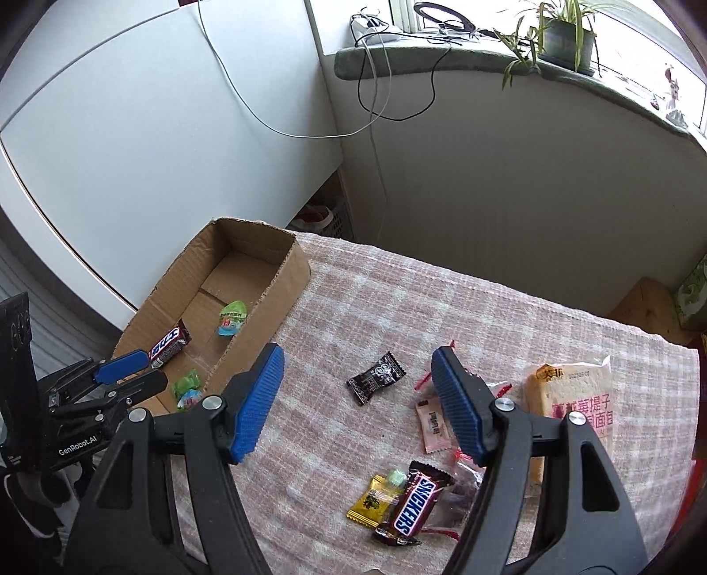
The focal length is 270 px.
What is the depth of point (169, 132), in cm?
28.2
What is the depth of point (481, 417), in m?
0.07
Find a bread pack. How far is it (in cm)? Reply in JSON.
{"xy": [575, 398], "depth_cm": 15.3}
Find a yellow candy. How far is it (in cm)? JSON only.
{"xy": [371, 500], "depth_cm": 16.8}
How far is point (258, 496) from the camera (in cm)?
18.3
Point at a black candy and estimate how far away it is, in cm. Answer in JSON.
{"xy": [376, 377], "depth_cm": 23.4}
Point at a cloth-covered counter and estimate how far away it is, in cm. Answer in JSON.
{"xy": [486, 309], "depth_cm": 26.0}
